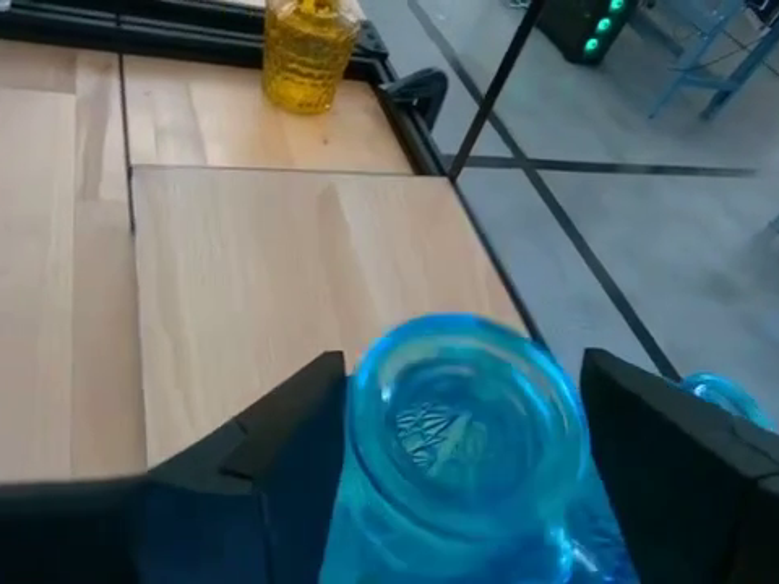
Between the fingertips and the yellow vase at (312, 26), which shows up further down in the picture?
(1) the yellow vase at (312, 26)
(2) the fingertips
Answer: (2)
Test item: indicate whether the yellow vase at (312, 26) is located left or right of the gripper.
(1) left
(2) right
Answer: (1)
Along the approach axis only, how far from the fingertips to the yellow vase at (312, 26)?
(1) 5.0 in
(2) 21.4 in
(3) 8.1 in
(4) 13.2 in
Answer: (4)
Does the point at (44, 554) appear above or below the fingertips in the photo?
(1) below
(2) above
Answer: (1)
